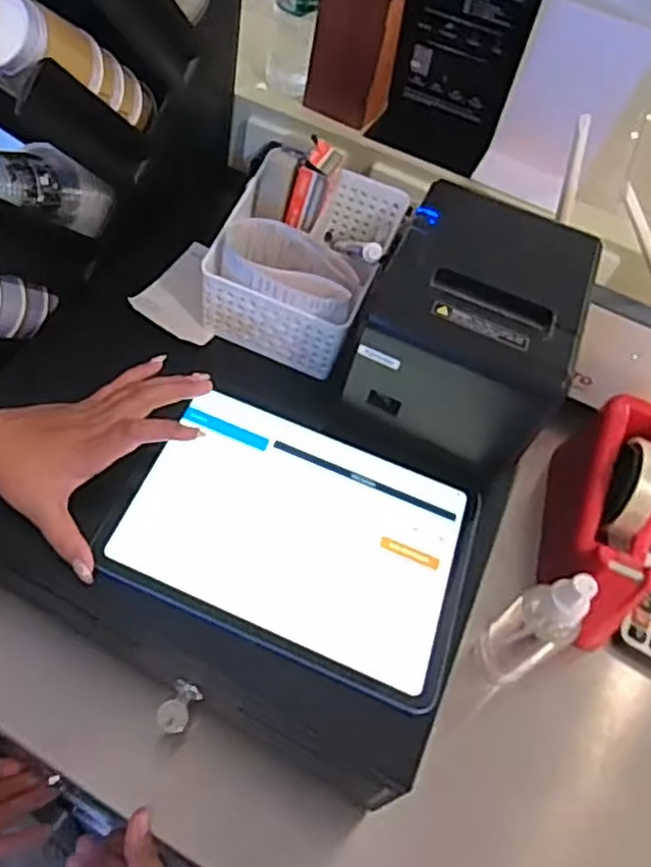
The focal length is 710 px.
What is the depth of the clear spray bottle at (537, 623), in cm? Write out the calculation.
Endpoints: (481, 661), (597, 584)
Physical span ~ 10.3 cm
Apparent span = sqrt((597 - 481)**2 + (661 - 584)**2) = 139 px
Depth = focal length * physical span / apparent span = 710 * 10.3 / 139 = 52.6 cm
